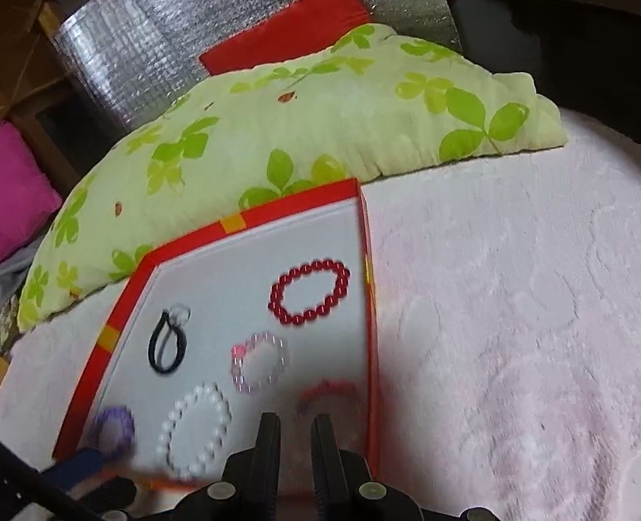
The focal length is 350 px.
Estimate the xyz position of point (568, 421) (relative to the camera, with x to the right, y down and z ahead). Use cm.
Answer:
(13.4, 7.5, 13.7)

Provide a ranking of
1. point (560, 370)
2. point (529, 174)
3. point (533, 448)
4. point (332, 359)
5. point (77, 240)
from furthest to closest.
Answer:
point (77, 240), point (529, 174), point (332, 359), point (560, 370), point (533, 448)

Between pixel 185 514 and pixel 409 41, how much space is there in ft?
2.017

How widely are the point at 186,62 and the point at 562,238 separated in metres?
0.939

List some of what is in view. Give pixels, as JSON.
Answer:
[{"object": "blurred reddish ring", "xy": [328, 388]}]

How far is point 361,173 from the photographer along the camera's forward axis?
1.171ft

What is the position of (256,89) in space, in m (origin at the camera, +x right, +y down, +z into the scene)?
(-0.084, -0.249, 0.456)

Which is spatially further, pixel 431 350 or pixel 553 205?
pixel 553 205

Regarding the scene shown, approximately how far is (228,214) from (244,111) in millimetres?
128

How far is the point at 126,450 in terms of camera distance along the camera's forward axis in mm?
210

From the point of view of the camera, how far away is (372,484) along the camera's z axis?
7.3cm

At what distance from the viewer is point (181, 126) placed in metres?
0.458

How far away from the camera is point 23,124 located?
64.7 centimetres

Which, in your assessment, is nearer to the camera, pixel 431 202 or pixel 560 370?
pixel 560 370

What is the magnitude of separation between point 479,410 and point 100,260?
0.468 metres

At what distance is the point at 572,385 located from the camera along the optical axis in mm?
151

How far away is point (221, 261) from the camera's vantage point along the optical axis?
0.347 m

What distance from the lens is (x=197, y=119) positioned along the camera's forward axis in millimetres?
444
